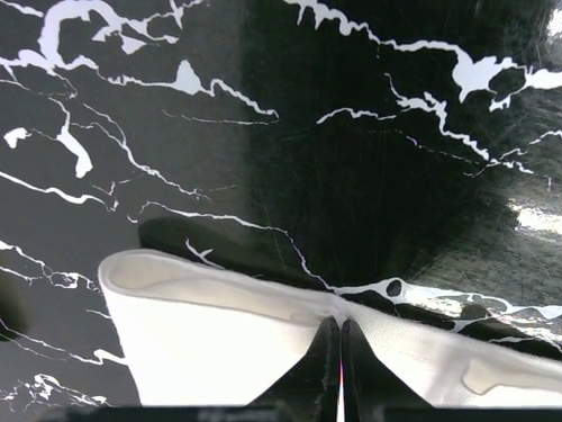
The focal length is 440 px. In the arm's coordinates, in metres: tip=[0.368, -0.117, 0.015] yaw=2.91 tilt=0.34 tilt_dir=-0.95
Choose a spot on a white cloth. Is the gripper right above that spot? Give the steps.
White cloth: at (210, 334)
Going straight down, the gripper lands at: (345, 320)
Gap right in the picture ≈ -0.052 m
Gap up in the picture ≈ -0.014 m
Picture right, in the arm's axes = (cos(yaw), sin(yaw)) = (cos(2.91), sin(2.91)) = (-0.973, 0.230)
Picture up, in the arm's axes = (-sin(yaw), cos(yaw)) = (-0.230, -0.973)
Move = gap right × picture right + gap up × picture up = -0.052 × (-0.973, 0.230) + (-0.014) × (-0.230, -0.973) = (0.054, 0.002) m
Goal = tip + move = (0.368, -0.117) + (0.054, 0.002) = (0.422, -0.115) m
Length of the move = √(0.054² + 0.002²) = 0.054 m
Lined up (within 0.02 m)? 0.054 ≥ 0.02, so no
